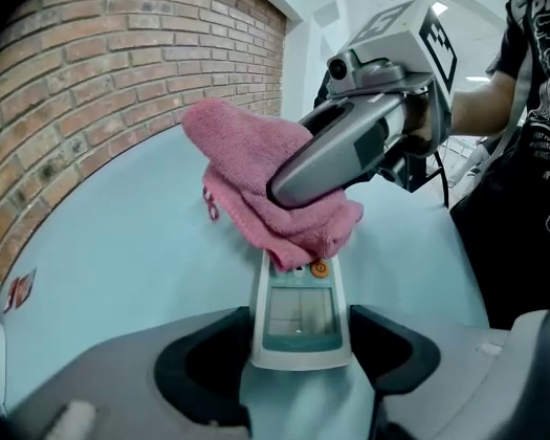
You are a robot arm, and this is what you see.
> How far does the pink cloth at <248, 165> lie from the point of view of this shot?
about 10.4 centimeters
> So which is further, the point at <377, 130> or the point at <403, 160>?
the point at <403, 160>
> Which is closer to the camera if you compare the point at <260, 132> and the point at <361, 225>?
the point at <260, 132>
